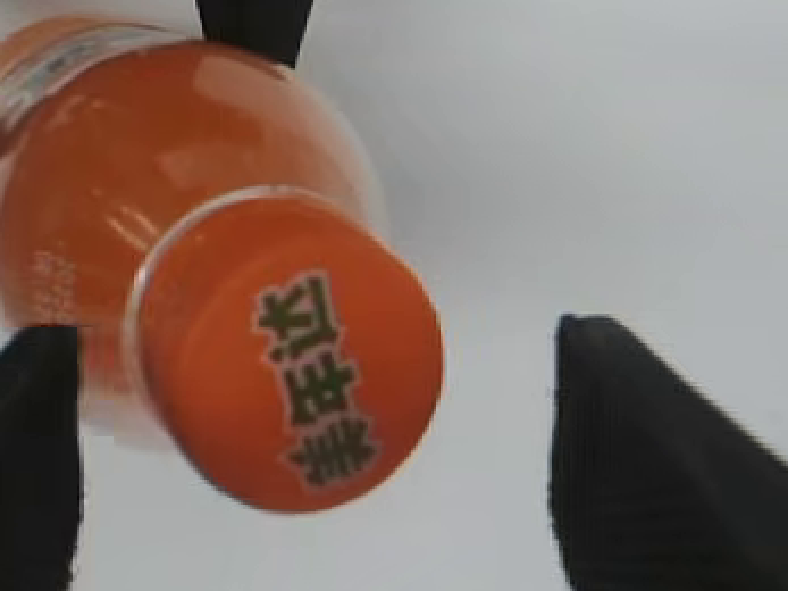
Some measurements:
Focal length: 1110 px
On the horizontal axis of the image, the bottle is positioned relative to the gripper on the left.
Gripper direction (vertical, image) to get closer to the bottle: up.
